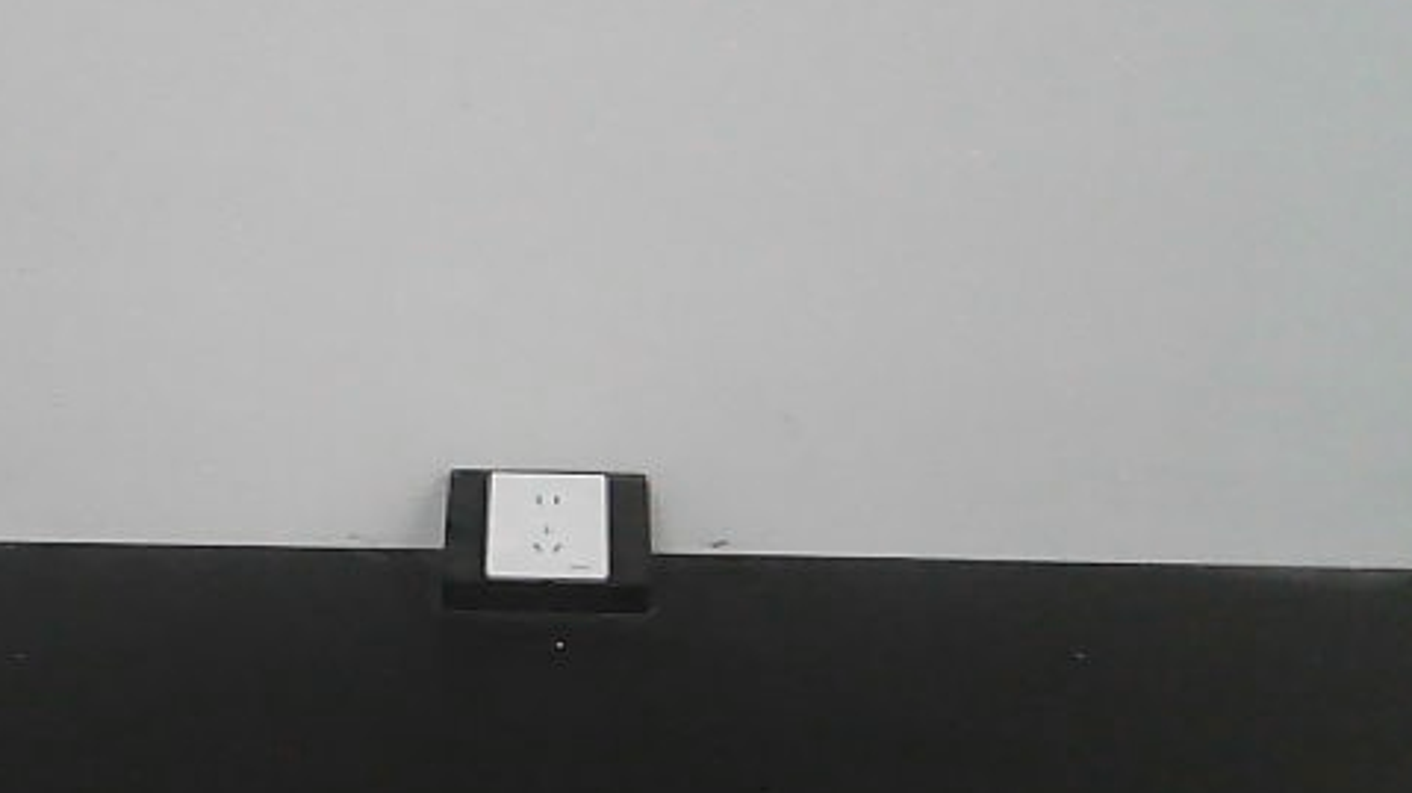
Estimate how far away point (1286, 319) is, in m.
0.988
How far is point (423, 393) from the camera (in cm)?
104.5
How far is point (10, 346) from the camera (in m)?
1.039
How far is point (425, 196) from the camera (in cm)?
98.1
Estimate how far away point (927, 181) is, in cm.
96.2
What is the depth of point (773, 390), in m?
1.019
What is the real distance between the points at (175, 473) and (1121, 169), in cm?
69.0
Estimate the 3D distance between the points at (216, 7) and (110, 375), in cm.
27.0
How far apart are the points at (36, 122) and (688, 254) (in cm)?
44.7
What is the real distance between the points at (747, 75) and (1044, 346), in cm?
28.6
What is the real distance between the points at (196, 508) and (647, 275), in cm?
37.7
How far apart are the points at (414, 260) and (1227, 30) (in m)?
0.540
